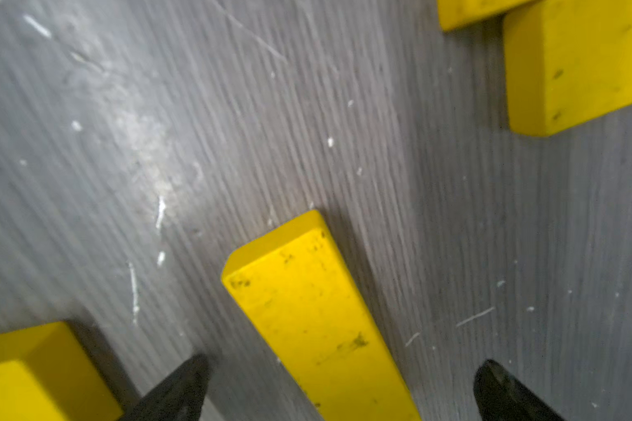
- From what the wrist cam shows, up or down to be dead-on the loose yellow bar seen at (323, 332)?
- Nudge it up.
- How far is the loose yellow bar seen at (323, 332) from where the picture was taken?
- Somewhere near 7.6 cm.
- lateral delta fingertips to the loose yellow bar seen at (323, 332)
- My estimate is 0.9 cm to the left.
